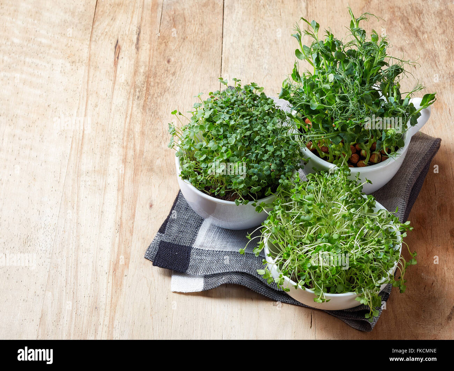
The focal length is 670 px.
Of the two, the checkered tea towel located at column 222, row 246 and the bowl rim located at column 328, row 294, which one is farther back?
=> checkered tea towel
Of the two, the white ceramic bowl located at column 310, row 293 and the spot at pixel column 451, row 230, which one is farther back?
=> spot at pixel column 451, row 230
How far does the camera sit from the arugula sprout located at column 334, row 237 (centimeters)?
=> 56.4
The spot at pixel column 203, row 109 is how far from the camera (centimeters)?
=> 64.2
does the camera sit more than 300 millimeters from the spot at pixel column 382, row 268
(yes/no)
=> Yes.
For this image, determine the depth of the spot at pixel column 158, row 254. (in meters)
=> 0.655
